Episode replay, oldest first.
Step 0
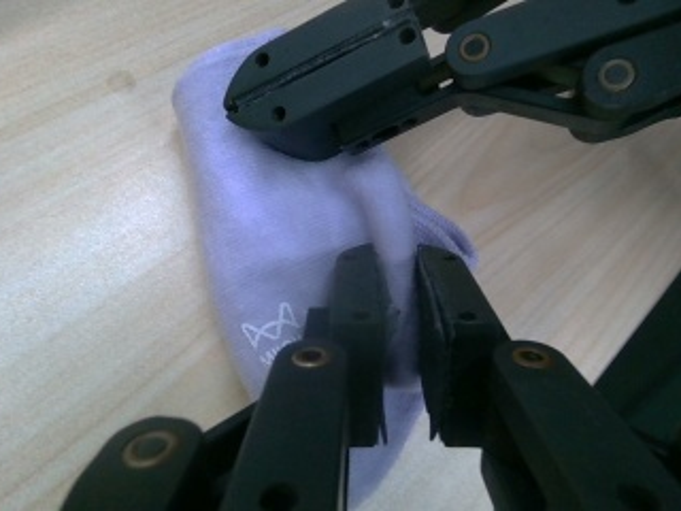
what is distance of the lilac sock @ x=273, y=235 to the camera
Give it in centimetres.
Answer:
8.9 cm
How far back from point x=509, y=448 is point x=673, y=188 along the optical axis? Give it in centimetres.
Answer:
11.1 cm
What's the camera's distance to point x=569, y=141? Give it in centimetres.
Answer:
16.2 cm
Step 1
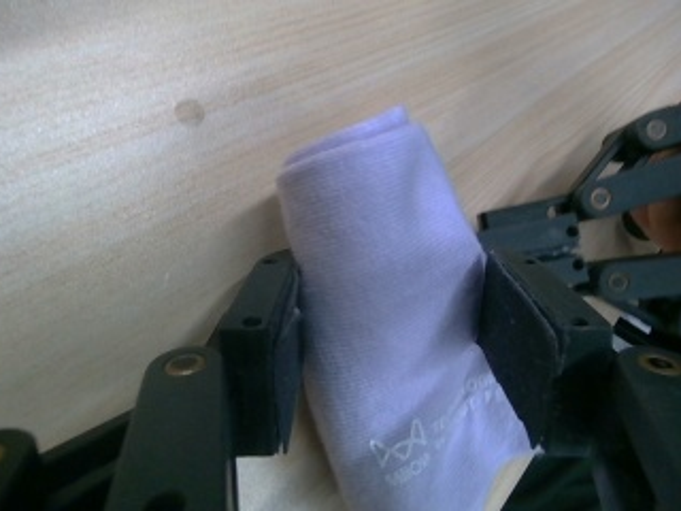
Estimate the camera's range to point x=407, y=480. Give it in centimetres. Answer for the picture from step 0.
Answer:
12.5 cm
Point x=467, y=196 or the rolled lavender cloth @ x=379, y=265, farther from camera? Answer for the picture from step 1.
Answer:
point x=467, y=196
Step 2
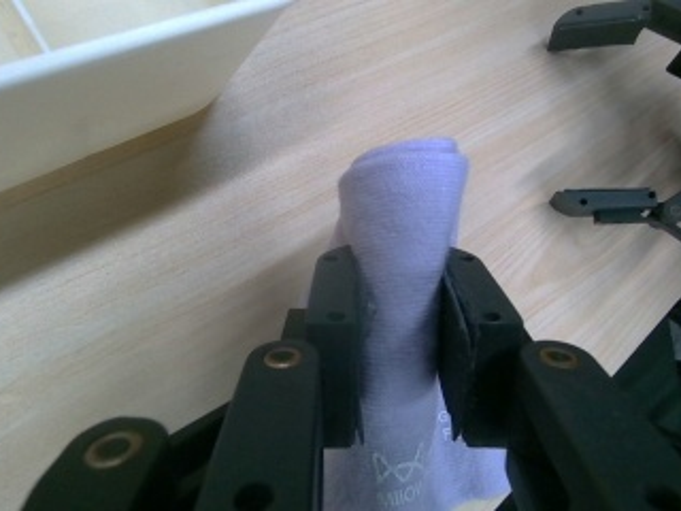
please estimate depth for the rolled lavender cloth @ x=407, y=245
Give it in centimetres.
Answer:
9.1 cm
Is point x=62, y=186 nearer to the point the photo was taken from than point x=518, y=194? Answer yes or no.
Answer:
yes
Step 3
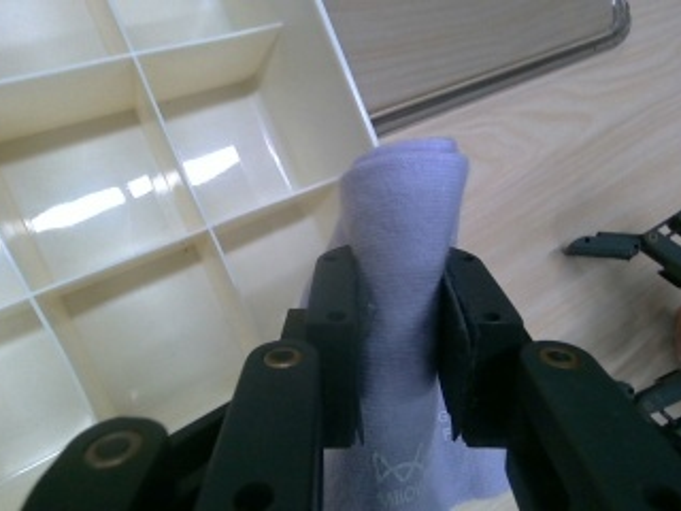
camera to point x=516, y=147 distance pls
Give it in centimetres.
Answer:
28.9 cm
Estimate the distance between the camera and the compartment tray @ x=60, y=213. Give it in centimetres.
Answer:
18.6 cm
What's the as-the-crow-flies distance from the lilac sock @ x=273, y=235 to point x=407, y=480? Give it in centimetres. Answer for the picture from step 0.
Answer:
8.0 cm
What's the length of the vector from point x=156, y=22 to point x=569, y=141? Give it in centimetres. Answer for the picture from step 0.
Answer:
13.7 cm
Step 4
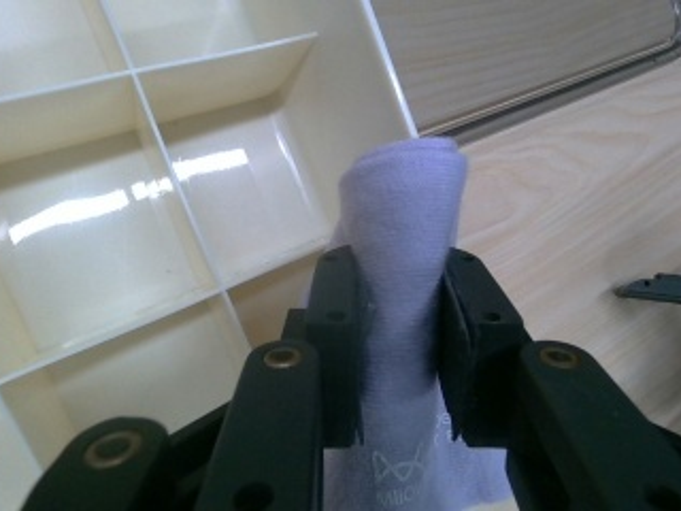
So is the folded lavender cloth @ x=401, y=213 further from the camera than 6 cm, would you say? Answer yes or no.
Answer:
yes
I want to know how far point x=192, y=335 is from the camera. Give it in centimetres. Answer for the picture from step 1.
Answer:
10.0 cm
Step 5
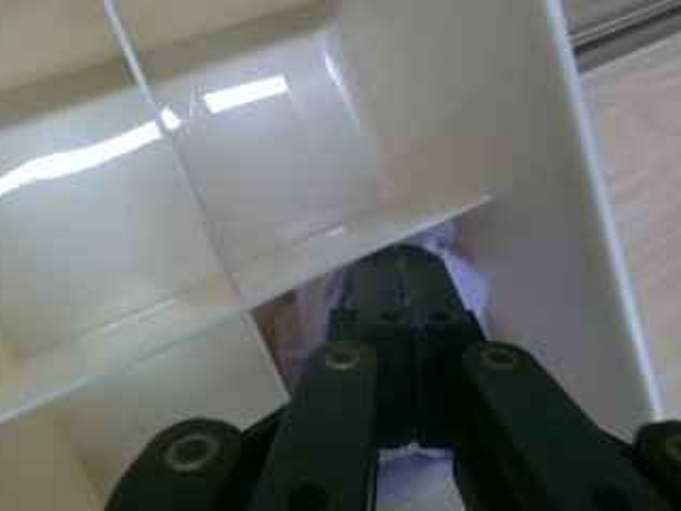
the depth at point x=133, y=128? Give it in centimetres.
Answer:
12.0 cm
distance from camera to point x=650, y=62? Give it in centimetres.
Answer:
17.0 cm
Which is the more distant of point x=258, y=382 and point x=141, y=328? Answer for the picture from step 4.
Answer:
point x=141, y=328
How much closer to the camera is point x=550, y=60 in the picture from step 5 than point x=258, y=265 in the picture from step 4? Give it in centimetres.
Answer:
11.1 cm
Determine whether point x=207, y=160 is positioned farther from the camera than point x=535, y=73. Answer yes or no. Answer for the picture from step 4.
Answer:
no
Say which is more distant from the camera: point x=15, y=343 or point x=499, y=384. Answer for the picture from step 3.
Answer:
point x=15, y=343
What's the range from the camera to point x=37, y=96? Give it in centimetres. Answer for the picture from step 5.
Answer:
11.3 cm
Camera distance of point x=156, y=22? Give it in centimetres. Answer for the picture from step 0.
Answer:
12.2 cm
